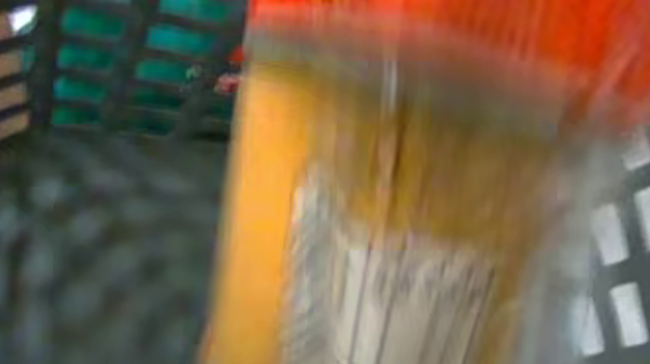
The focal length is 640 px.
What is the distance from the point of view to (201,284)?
1.137ft

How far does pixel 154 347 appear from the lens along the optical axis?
0.33m

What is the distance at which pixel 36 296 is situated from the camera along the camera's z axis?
0.31 metres

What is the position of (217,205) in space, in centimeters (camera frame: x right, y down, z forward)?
(-5.8, 1.4, 37.1)

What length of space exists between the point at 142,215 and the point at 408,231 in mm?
284

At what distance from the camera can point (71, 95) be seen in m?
0.33

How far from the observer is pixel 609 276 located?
0.867ft

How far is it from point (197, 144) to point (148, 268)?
8.2 centimetres

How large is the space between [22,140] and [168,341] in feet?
0.40

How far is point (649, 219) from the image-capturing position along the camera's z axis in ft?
0.82

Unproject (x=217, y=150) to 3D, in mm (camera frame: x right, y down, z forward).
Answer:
(-60, -18, 388)

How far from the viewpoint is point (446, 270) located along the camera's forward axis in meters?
0.08

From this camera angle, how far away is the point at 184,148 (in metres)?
0.38

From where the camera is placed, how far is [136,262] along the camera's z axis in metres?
0.34

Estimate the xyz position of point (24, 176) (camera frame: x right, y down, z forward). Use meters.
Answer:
(-0.141, -0.002, 0.331)

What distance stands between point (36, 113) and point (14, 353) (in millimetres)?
112

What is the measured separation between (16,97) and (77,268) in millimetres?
82
